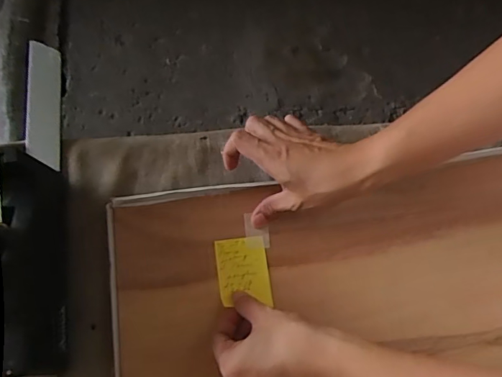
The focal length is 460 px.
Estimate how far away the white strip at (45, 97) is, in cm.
54.0
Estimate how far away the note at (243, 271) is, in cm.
47.2
